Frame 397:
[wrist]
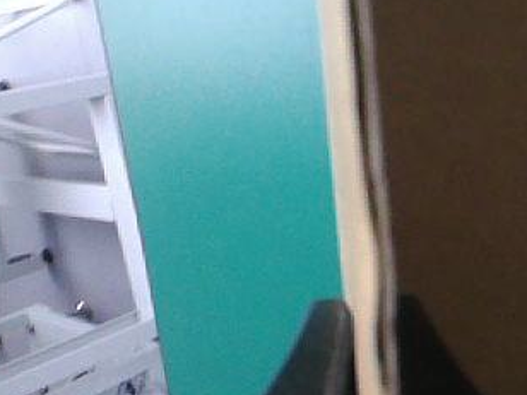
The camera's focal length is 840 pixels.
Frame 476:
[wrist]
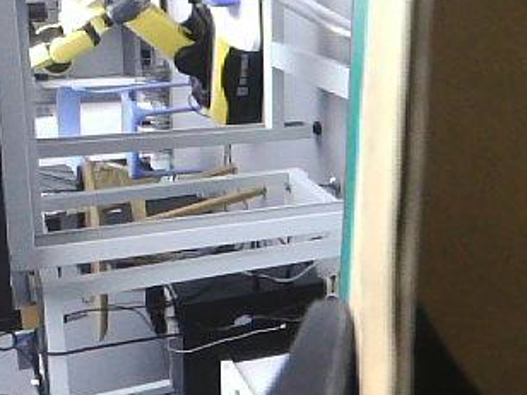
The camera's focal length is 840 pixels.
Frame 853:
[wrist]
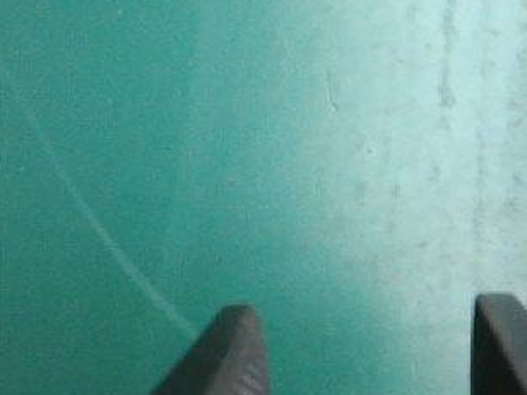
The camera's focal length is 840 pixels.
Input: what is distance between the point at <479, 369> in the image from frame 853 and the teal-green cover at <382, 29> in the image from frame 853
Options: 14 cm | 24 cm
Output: 14 cm
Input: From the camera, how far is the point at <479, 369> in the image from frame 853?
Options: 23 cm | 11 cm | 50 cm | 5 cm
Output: 11 cm
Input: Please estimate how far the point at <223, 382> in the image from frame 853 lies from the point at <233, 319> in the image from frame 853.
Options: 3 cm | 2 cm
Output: 2 cm
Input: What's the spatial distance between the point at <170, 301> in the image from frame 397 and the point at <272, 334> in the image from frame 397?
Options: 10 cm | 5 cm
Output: 10 cm
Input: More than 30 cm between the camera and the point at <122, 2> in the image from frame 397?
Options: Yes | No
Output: Yes
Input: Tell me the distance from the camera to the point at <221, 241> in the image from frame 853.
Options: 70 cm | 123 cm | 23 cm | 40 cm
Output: 23 cm
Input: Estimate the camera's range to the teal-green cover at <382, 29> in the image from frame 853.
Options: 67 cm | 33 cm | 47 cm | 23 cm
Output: 23 cm
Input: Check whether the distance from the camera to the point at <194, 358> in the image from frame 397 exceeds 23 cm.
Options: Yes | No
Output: Yes
